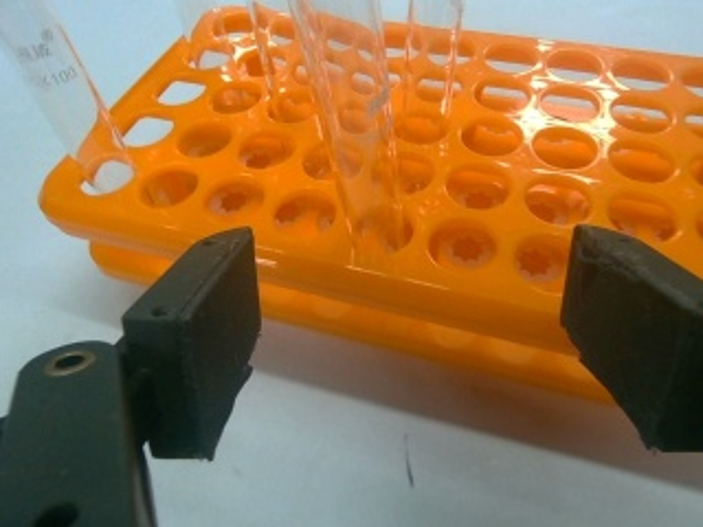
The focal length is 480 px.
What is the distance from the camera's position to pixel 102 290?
18.8cm

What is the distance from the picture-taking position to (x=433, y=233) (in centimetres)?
12.7

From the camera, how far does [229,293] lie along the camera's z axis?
86 millimetres

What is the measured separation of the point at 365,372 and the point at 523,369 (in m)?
0.052

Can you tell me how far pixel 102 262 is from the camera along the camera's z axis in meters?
0.169

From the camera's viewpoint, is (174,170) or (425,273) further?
(174,170)

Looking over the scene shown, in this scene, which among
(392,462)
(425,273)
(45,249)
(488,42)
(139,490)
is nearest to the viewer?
(139,490)

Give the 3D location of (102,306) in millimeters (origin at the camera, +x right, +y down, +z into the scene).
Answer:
(-93, 16, 184)

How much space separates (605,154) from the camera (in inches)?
5.45

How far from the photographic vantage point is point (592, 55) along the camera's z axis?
168 mm

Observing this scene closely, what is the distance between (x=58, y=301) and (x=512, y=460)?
0.564ft

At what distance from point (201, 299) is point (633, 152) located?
5.31 inches

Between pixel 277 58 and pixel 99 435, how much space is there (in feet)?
0.529

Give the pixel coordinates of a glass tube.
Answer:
(352, 121)

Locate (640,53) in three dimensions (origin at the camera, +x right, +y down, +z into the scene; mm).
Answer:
(105, -76, 166)

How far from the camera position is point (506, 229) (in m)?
0.125

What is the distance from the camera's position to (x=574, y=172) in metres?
0.135

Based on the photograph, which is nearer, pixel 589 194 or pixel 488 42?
pixel 589 194
